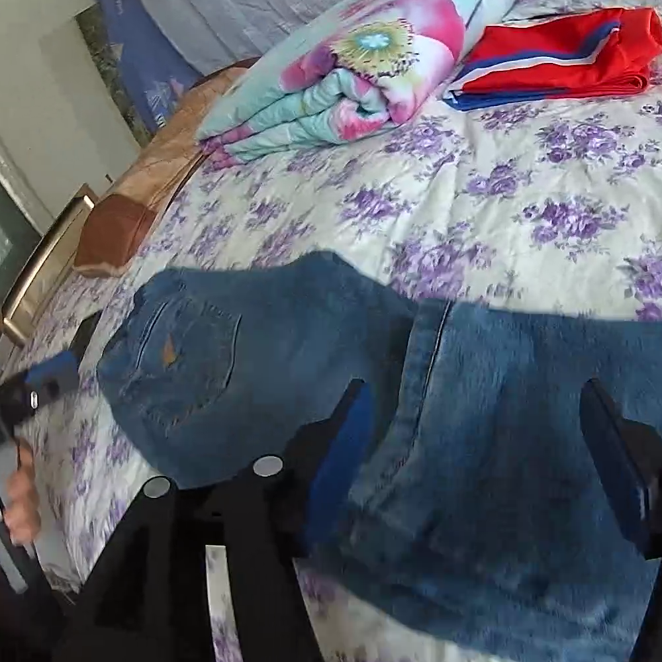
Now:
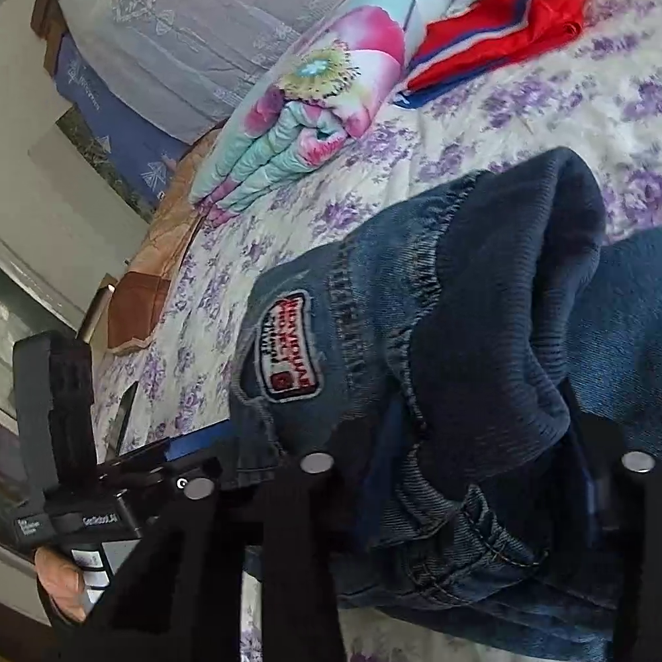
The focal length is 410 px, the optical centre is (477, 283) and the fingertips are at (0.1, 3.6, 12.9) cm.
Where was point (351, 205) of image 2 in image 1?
[388, 197]
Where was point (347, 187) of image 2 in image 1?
[386, 176]
